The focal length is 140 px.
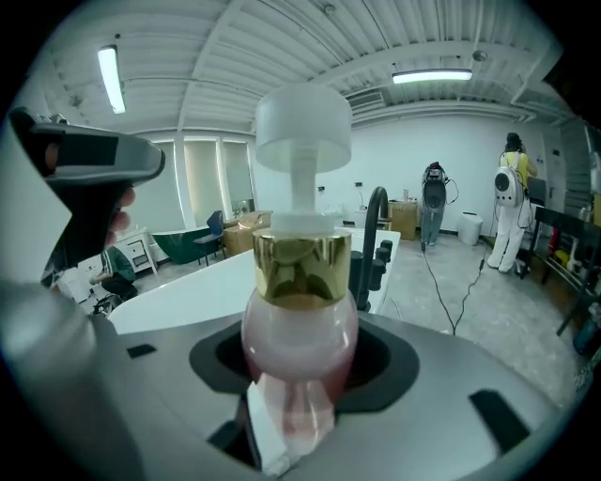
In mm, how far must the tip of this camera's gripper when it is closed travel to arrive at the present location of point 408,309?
1282

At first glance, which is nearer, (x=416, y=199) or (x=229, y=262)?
(x=229, y=262)

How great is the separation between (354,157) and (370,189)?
92.7cm

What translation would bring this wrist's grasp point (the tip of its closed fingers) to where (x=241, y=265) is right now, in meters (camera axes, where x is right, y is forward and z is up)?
(-0.321, 0.609, -0.083)

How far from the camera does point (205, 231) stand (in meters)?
2.407

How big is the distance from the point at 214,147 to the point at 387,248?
13.727 feet

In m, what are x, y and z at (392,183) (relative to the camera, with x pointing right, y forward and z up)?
(2.072, 2.853, 1.315)

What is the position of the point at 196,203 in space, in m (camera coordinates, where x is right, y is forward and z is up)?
(-2.516, 2.829, 0.868)

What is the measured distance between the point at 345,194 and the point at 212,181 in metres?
3.497

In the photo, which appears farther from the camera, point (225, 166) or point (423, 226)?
point (225, 166)

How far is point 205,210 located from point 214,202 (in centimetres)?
31.9

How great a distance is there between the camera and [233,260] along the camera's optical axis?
29.95 inches

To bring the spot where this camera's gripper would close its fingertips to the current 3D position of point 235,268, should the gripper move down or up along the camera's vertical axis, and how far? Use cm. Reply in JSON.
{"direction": "down", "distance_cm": 9.4}

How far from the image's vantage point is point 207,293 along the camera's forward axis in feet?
1.647

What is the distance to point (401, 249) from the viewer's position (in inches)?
76.94

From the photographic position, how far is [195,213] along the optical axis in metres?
2.846

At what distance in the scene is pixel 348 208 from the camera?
149.64 inches

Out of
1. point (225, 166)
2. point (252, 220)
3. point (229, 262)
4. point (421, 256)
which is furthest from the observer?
point (225, 166)

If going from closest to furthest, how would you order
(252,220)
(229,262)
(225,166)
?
(229,262), (252,220), (225,166)

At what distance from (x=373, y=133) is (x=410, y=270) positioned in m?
3.180

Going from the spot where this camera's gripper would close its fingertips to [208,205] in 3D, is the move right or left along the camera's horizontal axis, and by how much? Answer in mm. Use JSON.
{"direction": "left", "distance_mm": 2309}

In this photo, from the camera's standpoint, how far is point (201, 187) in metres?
2.838

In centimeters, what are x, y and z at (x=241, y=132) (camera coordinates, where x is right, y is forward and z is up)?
(-156.5, 293.4, 273.6)

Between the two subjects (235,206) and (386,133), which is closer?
(386,133)

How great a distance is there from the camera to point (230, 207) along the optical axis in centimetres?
340.4

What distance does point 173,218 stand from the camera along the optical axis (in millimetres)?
2487

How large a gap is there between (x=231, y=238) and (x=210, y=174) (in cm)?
203.3
